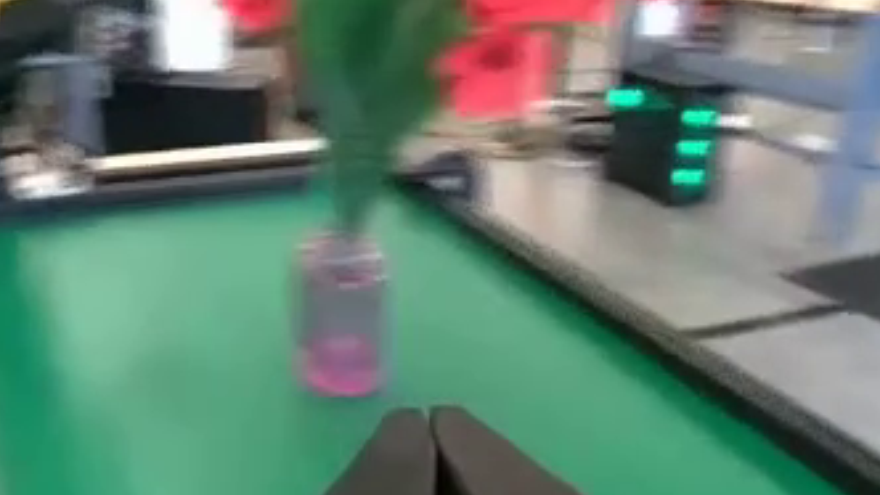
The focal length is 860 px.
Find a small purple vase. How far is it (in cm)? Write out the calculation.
Pixel: (343, 266)
Endpoints: (301, 312), (383, 315)
Size in the image = √((383 - 301)² + (315 - 312)²) = 82 px
True size ≈ 4.2 cm
Depth = focal length × true size / size in the image = 860 × 4.2 / 82 = 44.0 cm
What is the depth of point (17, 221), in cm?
75.2
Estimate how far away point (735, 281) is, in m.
2.927
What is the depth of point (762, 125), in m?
3.805
